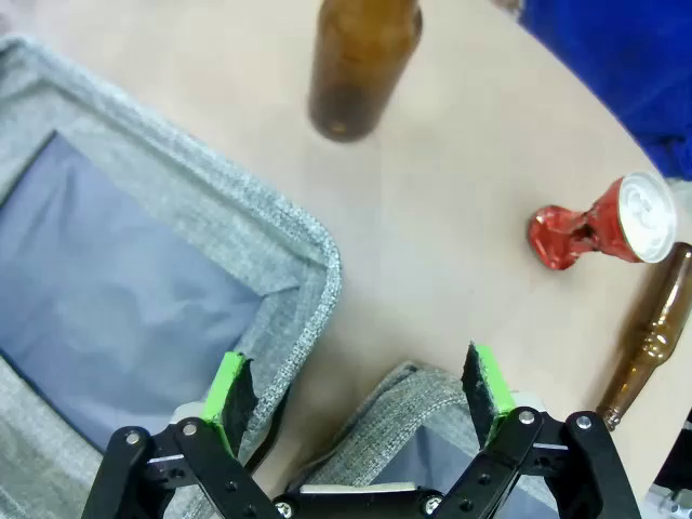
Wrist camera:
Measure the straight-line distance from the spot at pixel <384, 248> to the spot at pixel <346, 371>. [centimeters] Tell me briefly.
Somewhere around 8.8 cm.
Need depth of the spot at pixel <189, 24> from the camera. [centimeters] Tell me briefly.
26.4 cm from the camera.
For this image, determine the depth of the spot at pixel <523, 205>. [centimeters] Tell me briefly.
Its depth is about 28.9 cm.
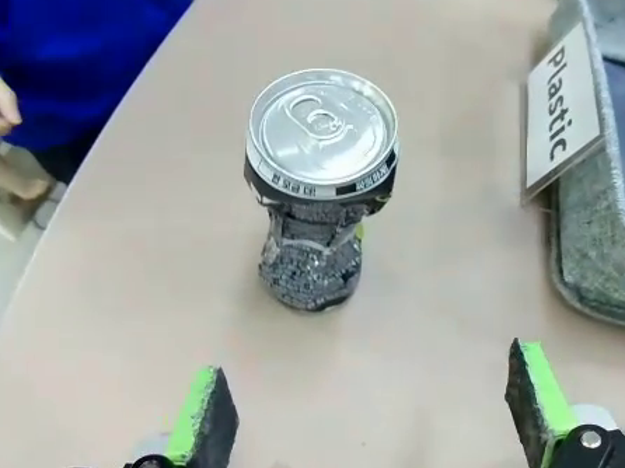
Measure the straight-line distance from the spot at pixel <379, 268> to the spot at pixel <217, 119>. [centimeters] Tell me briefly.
Somewhere around 15.4 cm.
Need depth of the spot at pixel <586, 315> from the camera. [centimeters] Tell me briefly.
27.4 cm from the camera.
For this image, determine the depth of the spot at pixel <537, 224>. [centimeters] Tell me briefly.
Its depth is about 30.5 cm.
